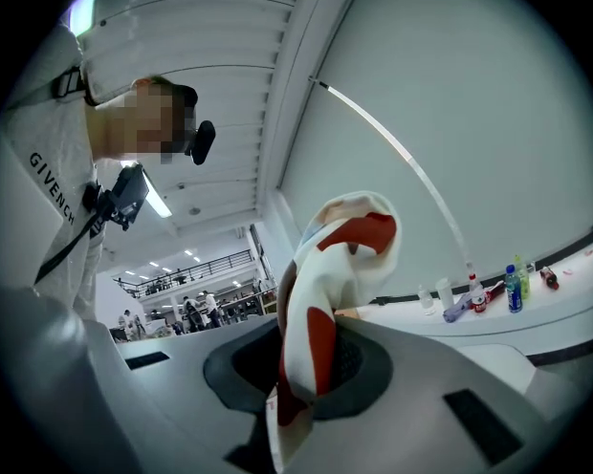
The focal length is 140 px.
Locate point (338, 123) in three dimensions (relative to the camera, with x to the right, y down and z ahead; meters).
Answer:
(0.395, -1.097, 1.147)

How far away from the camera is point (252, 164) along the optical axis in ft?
8.134

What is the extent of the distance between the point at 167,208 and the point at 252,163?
167.6 centimetres

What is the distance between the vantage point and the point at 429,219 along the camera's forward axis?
2.398 ft

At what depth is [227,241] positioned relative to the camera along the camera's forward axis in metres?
5.529

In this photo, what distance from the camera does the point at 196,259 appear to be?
532.7 centimetres

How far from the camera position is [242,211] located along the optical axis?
11.978 ft

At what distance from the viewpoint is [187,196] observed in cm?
234.7

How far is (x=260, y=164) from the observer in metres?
2.430

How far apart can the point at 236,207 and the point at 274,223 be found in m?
1.259

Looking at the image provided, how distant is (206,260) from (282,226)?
4.638 metres

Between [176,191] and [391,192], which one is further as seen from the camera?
[176,191]

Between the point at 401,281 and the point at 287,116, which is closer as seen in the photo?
the point at 401,281

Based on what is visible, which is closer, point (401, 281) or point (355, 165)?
point (401, 281)

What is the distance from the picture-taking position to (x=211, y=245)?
5.265m

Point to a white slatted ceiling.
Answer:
[230, 79]

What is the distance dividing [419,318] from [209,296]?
21.635ft

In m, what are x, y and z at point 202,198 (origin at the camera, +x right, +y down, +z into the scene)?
(-1.926, -0.802, 2.586)
